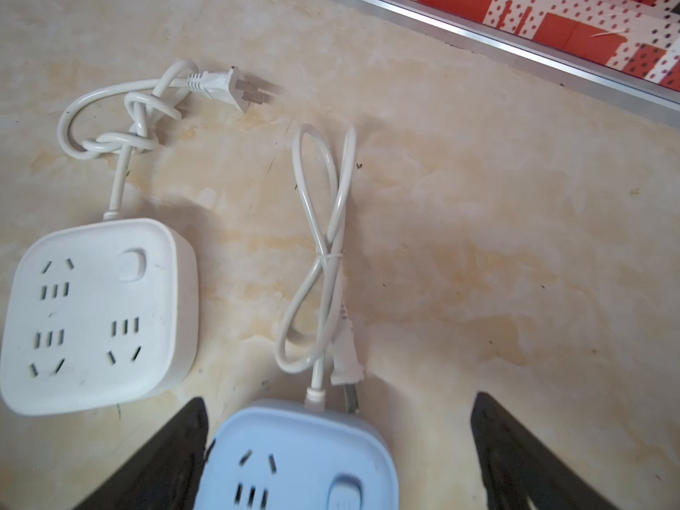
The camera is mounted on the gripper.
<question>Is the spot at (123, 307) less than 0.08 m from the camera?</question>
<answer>no</answer>
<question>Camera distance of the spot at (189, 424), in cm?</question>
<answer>8.4</answer>
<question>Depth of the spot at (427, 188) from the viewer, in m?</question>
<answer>0.216</answer>
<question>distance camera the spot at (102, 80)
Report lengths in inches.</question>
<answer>9.6</answer>
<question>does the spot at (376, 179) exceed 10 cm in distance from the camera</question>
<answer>yes</answer>
